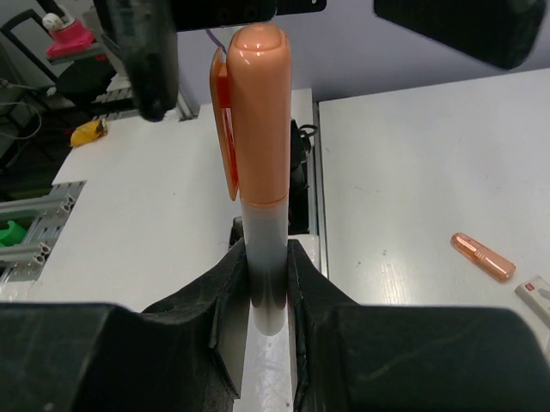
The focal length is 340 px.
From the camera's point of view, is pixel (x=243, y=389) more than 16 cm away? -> no
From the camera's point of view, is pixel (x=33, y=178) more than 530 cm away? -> no
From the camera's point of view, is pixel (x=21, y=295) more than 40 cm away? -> yes
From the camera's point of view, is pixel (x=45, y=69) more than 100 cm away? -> yes
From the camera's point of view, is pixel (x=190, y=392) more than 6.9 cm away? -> no
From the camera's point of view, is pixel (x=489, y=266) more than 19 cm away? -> yes
